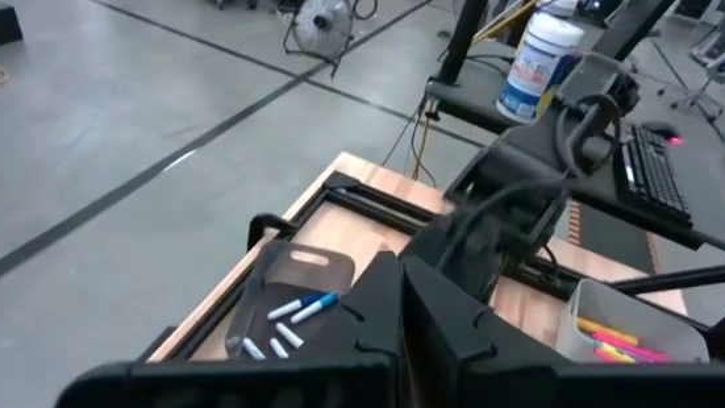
> The point at (230,102) and the grey bin @ (633,325): which of them is farther from the lens? Answer in a sentence.
Looking at the point at (230,102) and the grey bin @ (633,325), the one further back is the point at (230,102).
> Give me the depth of the point at (0,352). Answer in a sentence.
The range from the camera to the point at (0,352) is 132 cm.
> Please give distance of the grey bin @ (633,325) from the point at (224,138). Answer in a sentence.
The distance separating the grey bin @ (633,325) and the point at (224,138) is roughly 218 cm.
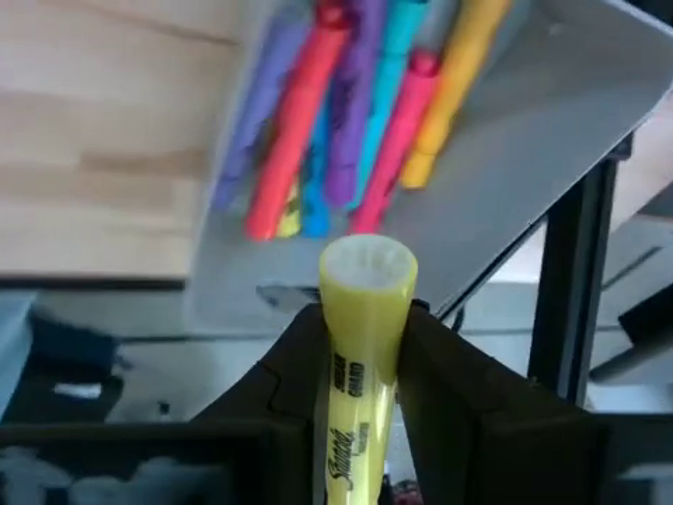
> The yellow marker @ (368,281) and the point at (669,188): which of them is farther from the lens? Answer in a sentence.
Looking at the yellow marker @ (368,281) and the point at (669,188), the one further back is the point at (669,188).
> Give me the depth of the point at (446,408). Answer in a sentence.
The range from the camera to the point at (446,408) is 7 cm.
> Please give distance of the yellow marker @ (368,281) from the point at (119,41). Answer in a sentence.
The distance separating the yellow marker @ (368,281) and the point at (119,41) is roughly 17 cm.
